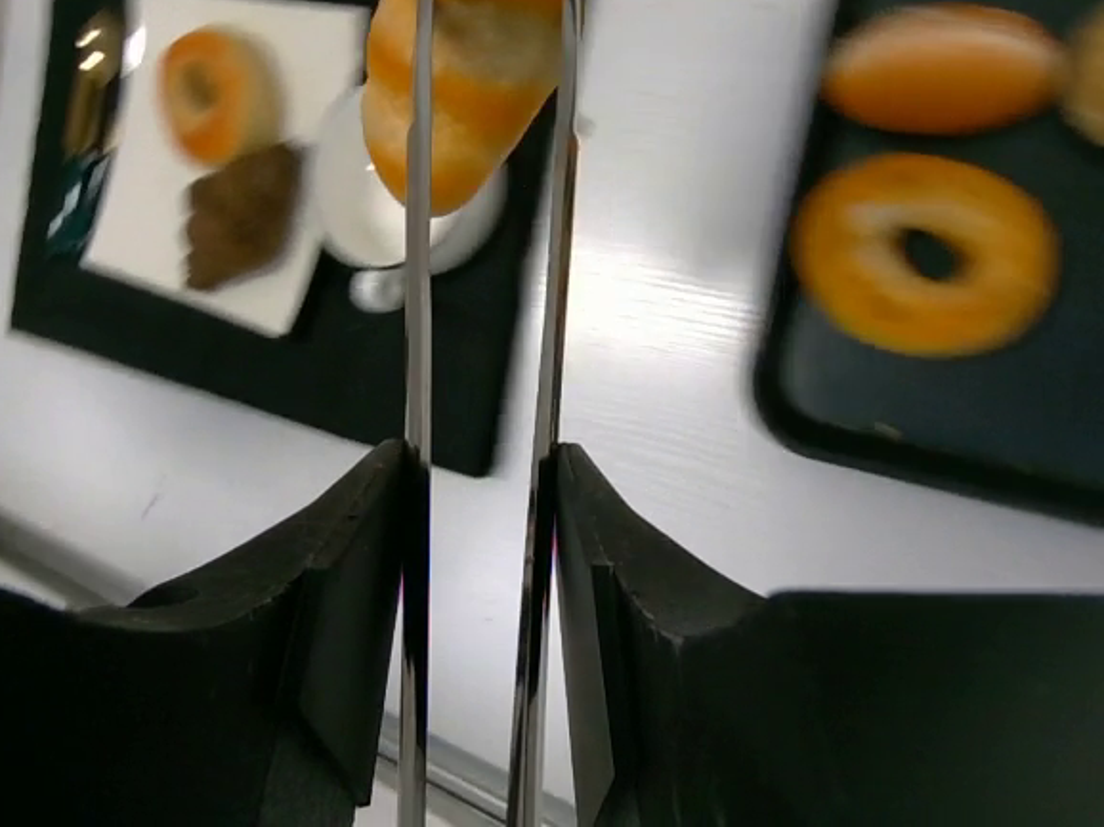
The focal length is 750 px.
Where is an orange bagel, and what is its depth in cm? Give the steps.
Pixel: (850, 224)
Edge pixels: (907, 354), (940, 158)
Apparent span = sqrt((940 - 907)^2 + (354 - 158)^2) = 199 px
True span: about 8.5 cm
Distance = focal length * true span / apparent span = 750 * 8.5 / 199 = 32.0 cm
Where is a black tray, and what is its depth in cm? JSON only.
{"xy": [1003, 426], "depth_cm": 33.6}
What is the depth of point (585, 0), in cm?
42.1
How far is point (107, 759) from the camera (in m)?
0.046
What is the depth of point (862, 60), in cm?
32.7
